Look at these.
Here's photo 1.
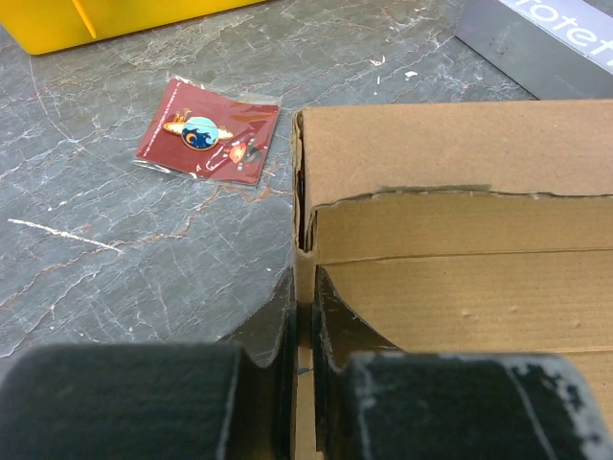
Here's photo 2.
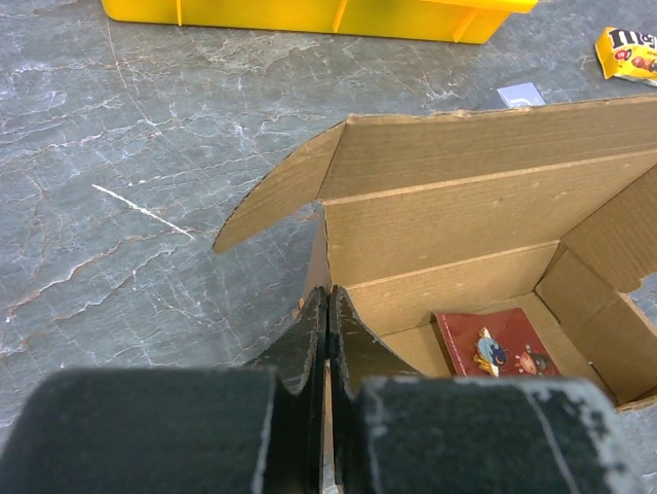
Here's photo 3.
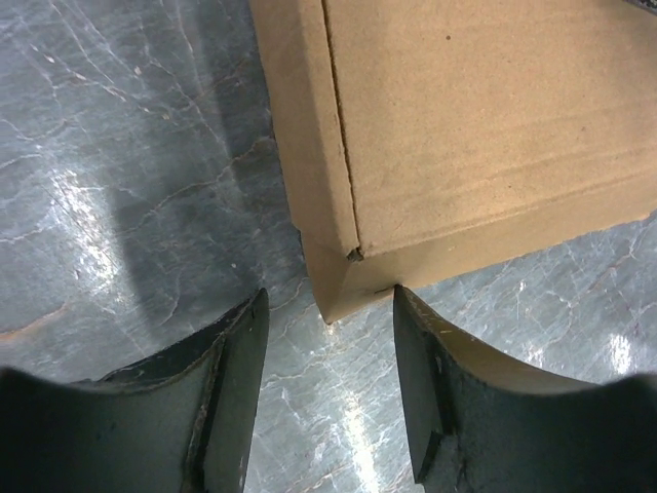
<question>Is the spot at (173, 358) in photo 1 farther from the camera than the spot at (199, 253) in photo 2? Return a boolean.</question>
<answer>false</answer>
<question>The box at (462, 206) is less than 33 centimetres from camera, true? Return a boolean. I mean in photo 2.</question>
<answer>true</answer>
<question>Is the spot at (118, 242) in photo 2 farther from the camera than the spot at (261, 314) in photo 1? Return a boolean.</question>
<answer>true</answer>
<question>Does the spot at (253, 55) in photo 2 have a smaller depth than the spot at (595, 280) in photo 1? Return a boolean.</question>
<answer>false</answer>
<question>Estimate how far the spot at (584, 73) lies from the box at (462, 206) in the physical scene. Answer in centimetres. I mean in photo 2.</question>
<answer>39.8 centimetres</answer>
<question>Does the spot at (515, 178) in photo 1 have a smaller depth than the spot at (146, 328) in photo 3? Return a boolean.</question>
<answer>true</answer>
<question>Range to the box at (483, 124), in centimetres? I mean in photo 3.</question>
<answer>11.1 centimetres</answer>
